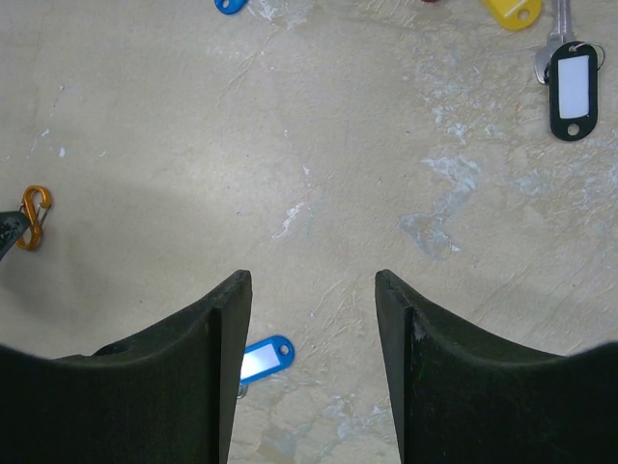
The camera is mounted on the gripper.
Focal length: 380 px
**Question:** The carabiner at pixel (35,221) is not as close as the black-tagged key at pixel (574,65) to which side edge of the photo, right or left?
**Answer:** Right

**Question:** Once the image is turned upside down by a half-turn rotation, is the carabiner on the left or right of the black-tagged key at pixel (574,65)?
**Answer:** Right

